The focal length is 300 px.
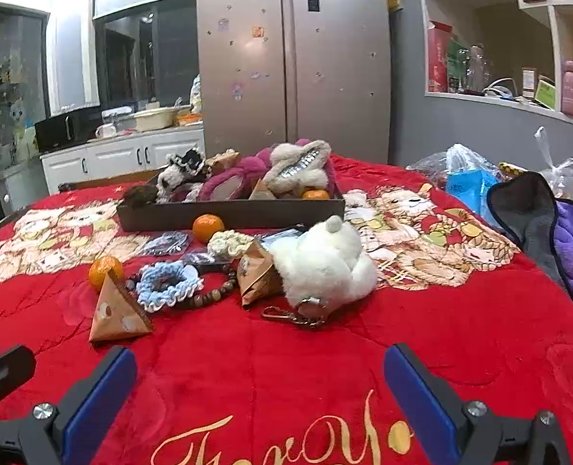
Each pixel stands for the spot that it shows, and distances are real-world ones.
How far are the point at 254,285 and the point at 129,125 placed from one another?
200.2cm

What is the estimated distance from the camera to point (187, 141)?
1.711 metres

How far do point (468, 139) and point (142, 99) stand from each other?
7.274ft

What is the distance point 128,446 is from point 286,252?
0.186 m

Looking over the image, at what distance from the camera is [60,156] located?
1.610 meters

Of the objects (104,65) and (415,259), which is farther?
(104,65)

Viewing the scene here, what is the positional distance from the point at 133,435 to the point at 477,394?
0.226 meters

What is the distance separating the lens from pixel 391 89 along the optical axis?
52.67 inches

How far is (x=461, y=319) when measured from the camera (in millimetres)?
223

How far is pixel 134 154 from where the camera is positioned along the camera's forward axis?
5.575 ft

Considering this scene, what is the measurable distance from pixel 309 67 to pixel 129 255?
1.226 metres

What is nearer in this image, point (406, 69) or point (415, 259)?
point (415, 259)

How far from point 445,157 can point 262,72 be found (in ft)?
2.997

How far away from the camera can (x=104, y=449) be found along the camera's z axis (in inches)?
4.38

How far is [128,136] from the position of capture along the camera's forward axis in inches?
65.05

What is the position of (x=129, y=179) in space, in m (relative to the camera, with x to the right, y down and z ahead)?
(-0.443, -0.162, 0.752)

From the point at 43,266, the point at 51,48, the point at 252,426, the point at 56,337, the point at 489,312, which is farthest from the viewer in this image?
the point at 51,48

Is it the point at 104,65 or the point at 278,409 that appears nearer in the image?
the point at 278,409

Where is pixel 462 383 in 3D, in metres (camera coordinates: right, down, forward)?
(0.129, 0.102, 0.163)

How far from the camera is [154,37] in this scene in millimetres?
1753

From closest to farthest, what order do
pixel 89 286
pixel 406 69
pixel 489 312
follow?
pixel 489 312
pixel 89 286
pixel 406 69

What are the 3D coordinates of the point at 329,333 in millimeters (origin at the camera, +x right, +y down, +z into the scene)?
(34, 76, 215)

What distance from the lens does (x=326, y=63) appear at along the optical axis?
1206 millimetres
